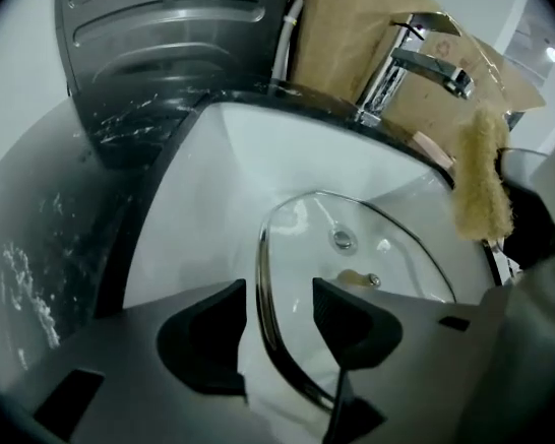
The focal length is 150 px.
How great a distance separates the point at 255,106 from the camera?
142mm

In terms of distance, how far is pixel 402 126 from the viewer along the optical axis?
247mm

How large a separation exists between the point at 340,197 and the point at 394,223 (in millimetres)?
149

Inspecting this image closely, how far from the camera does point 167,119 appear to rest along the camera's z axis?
73 mm

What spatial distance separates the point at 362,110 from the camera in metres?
0.181

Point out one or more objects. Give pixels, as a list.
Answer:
- sponge (480,188)

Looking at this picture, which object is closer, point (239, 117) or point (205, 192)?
point (205, 192)

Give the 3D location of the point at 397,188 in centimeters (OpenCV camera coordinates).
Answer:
(24.8, -6.4, 26.3)

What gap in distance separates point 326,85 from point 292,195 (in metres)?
0.218

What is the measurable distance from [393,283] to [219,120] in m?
0.366

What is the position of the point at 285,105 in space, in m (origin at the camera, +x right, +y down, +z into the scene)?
(0.008, -0.125, 0.137)

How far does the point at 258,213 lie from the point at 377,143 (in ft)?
0.672

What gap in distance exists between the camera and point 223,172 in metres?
0.152

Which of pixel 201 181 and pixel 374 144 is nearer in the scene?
pixel 201 181

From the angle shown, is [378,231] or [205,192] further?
[378,231]

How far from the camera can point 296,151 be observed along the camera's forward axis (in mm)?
195

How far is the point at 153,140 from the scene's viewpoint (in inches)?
2.43

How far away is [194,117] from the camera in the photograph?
93 millimetres
